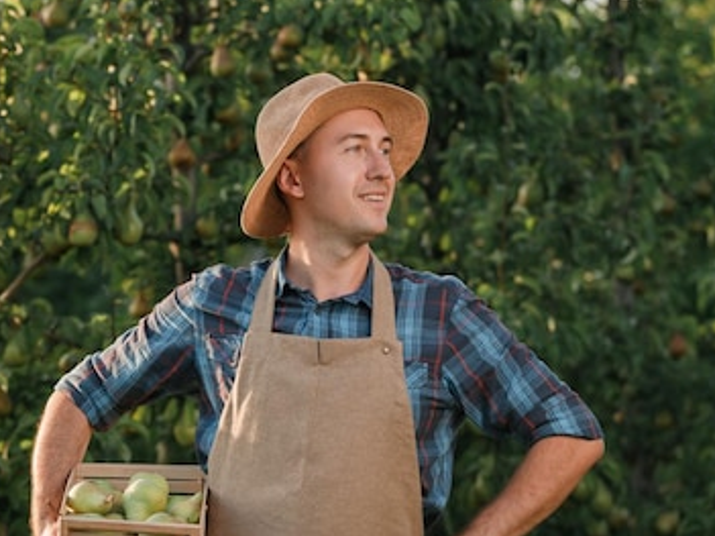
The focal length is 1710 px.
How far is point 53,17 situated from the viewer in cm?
519

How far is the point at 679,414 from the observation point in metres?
6.12

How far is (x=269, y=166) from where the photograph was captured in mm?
3065

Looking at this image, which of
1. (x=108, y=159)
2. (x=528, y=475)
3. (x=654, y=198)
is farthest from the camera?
(x=654, y=198)

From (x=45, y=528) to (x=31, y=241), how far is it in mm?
1990

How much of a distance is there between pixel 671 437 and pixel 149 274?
6.82ft

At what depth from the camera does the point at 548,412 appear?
9.52 feet

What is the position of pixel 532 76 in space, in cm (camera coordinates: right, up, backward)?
(63, 69, -617)

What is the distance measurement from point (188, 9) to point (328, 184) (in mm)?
2509

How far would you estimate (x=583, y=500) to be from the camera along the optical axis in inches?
213

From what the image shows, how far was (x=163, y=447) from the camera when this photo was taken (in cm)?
494

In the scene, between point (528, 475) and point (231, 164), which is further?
point (231, 164)

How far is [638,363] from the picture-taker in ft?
18.9

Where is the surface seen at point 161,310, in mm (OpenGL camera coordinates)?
(-358, -78, -3121)

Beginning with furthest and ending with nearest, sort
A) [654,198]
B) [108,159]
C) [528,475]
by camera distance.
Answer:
[654,198] > [108,159] > [528,475]

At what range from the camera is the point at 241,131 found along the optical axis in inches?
215

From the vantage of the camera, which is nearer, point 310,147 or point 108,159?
point 310,147

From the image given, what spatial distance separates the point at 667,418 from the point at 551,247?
2.82 feet

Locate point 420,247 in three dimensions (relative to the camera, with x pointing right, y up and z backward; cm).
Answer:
(21, 7, -574)

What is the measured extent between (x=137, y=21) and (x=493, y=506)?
8.59 ft

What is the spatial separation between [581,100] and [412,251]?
111 centimetres

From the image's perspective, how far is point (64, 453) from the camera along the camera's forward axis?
3061 mm
